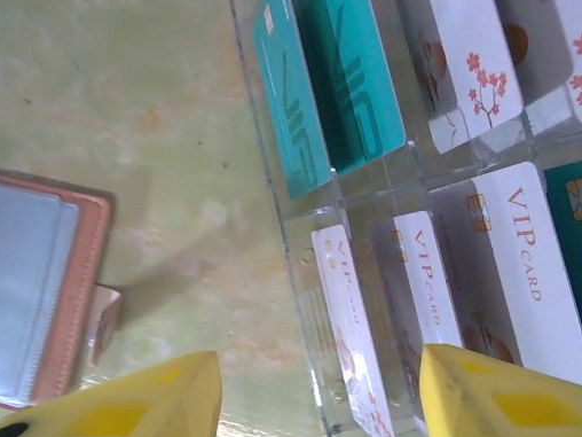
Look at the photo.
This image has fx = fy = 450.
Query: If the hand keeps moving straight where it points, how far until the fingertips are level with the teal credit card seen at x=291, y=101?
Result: 4.5 inches or so.
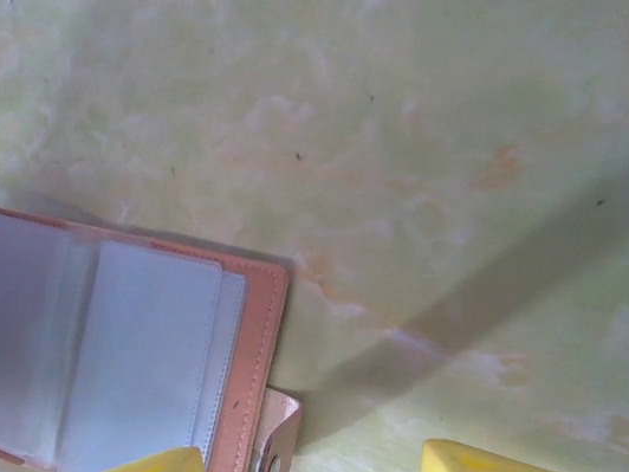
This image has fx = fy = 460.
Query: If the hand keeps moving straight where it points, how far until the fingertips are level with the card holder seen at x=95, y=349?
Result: 3.2 inches or so.
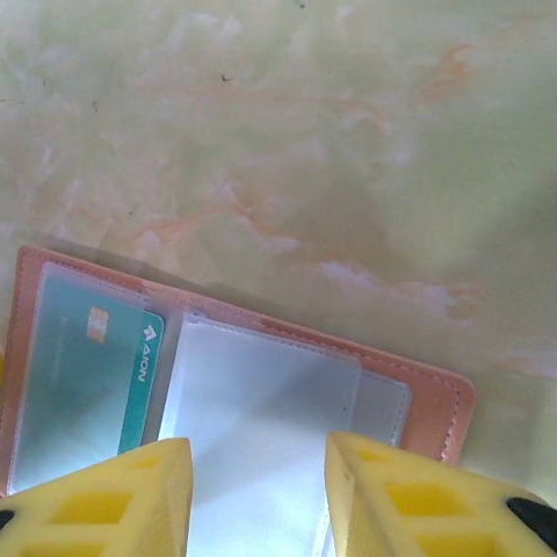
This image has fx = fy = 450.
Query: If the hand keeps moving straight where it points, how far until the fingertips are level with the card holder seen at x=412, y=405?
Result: 1.0 inches or so.
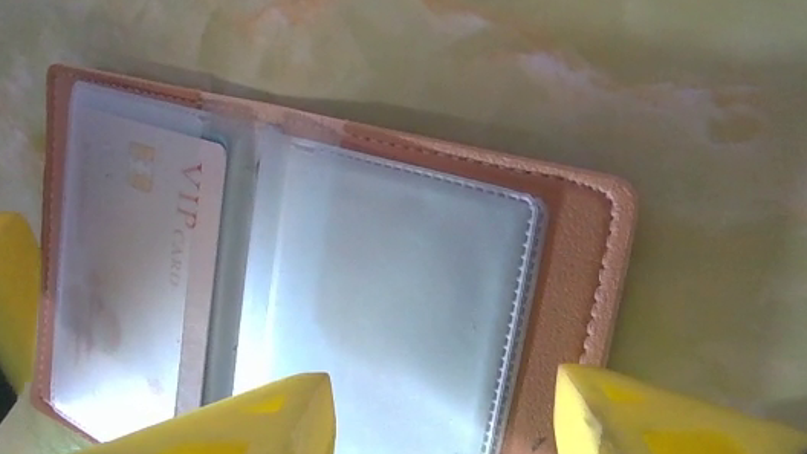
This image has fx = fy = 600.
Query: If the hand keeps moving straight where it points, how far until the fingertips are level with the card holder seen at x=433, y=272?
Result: 1.1 inches or so.
